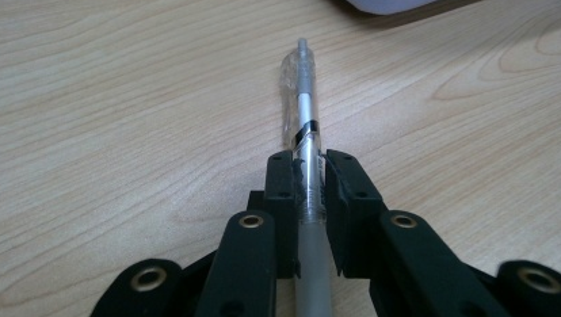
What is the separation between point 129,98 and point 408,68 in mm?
139

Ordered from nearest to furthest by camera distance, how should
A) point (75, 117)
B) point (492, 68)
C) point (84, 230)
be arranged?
point (84, 230)
point (75, 117)
point (492, 68)

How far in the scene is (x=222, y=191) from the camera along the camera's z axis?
116 millimetres

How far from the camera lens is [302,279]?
83mm

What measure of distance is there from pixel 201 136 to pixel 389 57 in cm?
10.6

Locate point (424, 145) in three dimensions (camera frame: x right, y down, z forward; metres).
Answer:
(0.064, -0.006, 0.130)

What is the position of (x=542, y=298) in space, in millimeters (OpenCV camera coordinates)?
(46, 25, 52)

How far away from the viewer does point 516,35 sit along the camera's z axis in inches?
6.59

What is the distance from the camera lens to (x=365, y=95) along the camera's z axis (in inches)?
5.59

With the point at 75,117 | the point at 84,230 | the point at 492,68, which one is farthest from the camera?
the point at 492,68

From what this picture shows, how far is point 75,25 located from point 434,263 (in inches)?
7.64

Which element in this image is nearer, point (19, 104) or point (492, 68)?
point (19, 104)

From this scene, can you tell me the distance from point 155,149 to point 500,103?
0.538ft

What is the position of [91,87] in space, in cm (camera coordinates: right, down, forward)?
(-8.9, -3.3, 13.6)

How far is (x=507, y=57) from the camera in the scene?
6.24 inches

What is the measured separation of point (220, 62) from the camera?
0.482 feet

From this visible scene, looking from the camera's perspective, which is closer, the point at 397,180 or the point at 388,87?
the point at 397,180

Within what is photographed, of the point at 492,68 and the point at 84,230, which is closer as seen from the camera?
the point at 84,230

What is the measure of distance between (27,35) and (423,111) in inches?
7.98

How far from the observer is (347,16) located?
0.17 meters

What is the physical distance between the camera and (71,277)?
0.10 m

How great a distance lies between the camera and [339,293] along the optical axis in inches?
3.33

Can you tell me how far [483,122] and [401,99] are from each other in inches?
1.53
